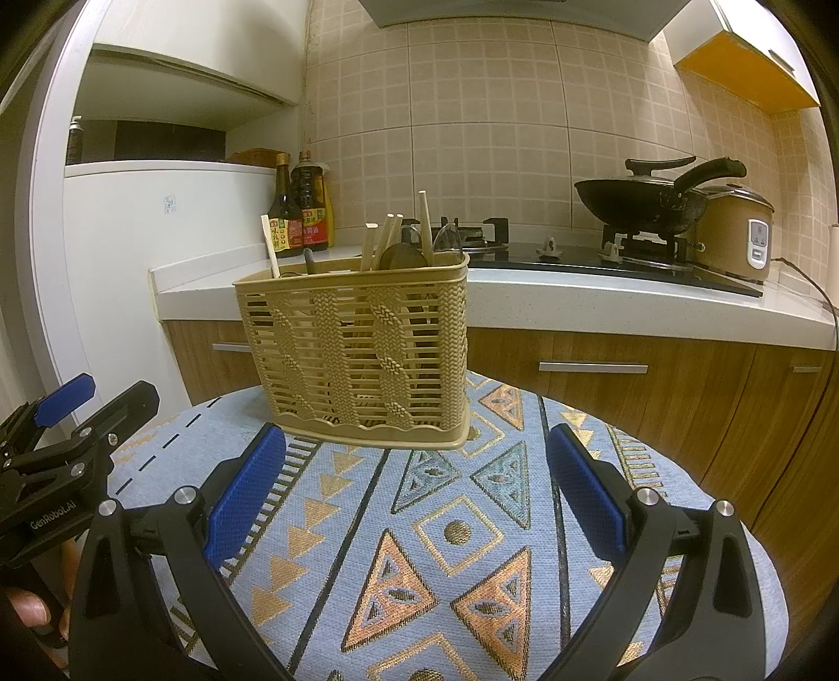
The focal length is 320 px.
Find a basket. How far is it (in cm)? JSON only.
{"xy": [356, 351], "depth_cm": 22.8}
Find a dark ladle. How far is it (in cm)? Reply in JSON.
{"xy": [400, 257], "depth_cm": 19.7}
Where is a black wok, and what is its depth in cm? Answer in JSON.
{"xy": [651, 201], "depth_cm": 41.9}
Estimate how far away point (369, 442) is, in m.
0.260
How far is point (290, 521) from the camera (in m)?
0.185
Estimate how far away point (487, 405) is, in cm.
30.2
